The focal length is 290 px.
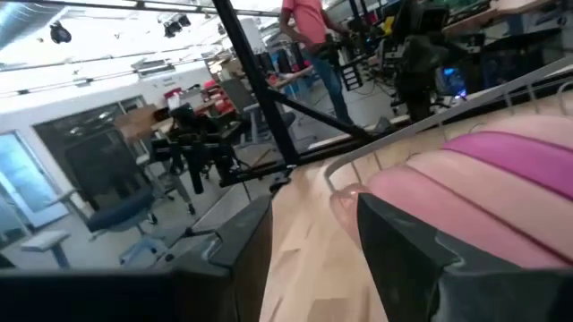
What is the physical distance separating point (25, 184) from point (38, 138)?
0.599m

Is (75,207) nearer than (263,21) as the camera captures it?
Yes

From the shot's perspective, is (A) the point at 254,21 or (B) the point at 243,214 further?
(A) the point at 254,21

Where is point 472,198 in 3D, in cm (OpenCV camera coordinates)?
(9.7, 2.0, 15.1)

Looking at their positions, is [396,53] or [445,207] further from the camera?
[396,53]

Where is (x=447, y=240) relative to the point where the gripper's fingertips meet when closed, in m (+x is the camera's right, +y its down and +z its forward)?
(0.028, 0.001, -0.040)

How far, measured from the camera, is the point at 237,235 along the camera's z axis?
0.071m

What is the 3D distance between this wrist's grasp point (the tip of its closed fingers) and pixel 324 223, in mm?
373

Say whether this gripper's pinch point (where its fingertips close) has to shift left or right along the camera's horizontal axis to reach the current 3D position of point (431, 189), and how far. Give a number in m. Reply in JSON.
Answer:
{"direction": "right", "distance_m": 0.073}

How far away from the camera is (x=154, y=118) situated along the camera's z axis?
12.197 ft

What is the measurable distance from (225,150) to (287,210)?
0.386 metres

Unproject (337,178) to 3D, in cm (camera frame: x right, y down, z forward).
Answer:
(10.5, 3.7, 60.5)

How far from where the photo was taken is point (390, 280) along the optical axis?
8.0 centimetres

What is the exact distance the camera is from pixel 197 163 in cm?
81.5

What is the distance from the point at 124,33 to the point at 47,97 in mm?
1424

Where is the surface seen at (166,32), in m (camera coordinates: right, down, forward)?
(-1.945, -2.072, 4.684)

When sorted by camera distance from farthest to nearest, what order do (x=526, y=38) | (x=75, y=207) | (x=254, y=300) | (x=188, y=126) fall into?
1. (x=75, y=207)
2. (x=526, y=38)
3. (x=188, y=126)
4. (x=254, y=300)

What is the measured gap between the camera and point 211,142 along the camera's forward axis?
0.844 metres

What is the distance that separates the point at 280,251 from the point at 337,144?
43.8 centimetres

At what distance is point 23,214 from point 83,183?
122.9cm

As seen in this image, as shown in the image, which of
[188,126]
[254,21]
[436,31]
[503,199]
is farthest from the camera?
[254,21]

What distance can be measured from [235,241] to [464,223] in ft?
0.420

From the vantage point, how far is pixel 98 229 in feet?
8.279

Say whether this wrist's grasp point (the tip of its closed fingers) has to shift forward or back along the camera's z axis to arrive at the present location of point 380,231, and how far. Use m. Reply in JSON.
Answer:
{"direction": "back", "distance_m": 0.023}

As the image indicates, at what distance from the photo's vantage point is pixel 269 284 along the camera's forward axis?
38.5cm

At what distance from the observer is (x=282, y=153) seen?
2.811 ft

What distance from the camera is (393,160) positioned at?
0.577 m
